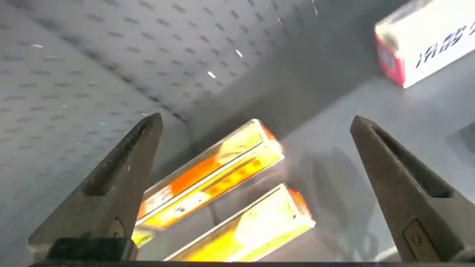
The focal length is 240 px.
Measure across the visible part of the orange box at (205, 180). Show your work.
Physical span ≈ 5.4 cm
Opposite edges: (192, 159), (215, 197)
Span in pixels = √((215 - 192)² + (197 - 159)²) = 44 px
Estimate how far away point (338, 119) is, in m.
0.27
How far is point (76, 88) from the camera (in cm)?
29.9
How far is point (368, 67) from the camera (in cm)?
28.5
